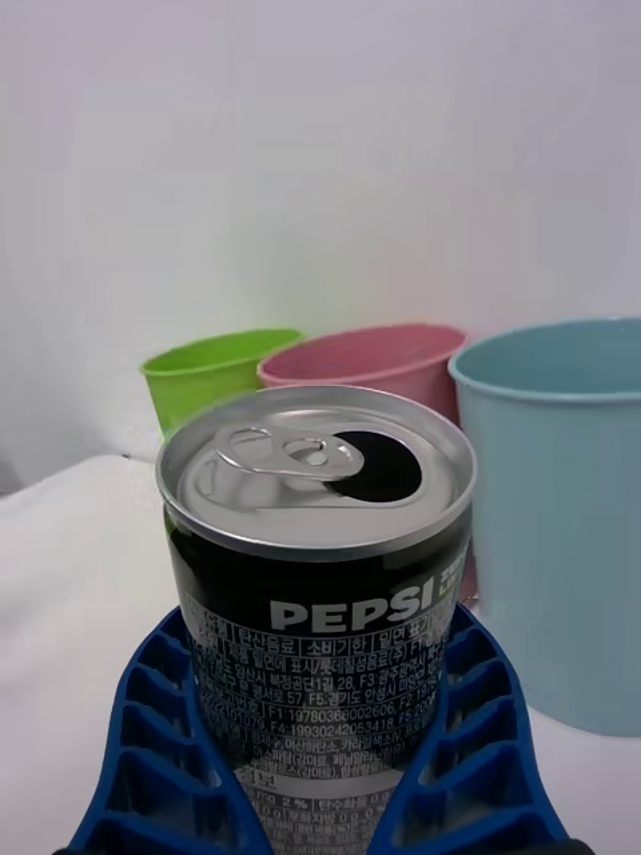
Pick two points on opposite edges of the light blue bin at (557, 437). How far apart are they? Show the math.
Real size ≈ 25.9 cm
Edge pixels: (545, 326), (545, 712)
Apparent size = 712 - 326 = 386 px
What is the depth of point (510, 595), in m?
0.32
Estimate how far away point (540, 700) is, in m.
0.33
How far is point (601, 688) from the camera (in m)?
0.30
